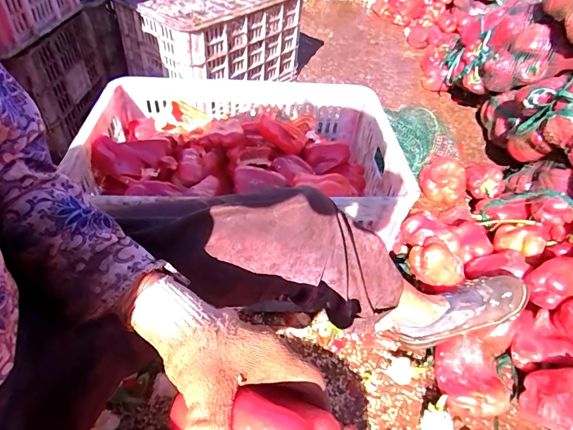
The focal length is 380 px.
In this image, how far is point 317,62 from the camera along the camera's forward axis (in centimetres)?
150.6

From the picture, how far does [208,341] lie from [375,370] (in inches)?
19.73

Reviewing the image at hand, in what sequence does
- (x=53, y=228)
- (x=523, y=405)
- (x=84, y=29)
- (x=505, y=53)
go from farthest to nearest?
(x=505, y=53), (x=84, y=29), (x=523, y=405), (x=53, y=228)

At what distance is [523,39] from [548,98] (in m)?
0.26

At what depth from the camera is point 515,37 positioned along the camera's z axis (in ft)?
3.54

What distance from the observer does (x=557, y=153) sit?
868 millimetres

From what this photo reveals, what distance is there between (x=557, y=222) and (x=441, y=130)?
37.1 centimetres

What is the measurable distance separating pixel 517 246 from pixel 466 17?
1.53 m

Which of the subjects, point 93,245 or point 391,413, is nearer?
point 93,245

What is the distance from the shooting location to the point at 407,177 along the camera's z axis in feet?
1.87

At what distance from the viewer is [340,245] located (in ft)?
1.45

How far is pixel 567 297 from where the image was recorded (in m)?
0.66

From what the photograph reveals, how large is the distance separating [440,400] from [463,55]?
3.537 ft

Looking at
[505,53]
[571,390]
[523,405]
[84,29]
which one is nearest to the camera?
[571,390]

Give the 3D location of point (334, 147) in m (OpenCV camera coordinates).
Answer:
(0.092, -0.132, 0.736)

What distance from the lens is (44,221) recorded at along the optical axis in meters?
0.26

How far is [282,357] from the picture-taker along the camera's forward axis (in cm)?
27.1

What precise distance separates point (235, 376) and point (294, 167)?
0.49 meters

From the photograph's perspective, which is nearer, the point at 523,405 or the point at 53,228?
the point at 53,228

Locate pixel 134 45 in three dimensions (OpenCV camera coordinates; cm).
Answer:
(-44.3, -49.0, 107.4)

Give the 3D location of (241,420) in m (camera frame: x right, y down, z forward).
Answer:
(-0.028, 0.128, 0.233)

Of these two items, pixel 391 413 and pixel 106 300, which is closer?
pixel 106 300

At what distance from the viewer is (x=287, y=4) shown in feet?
3.83
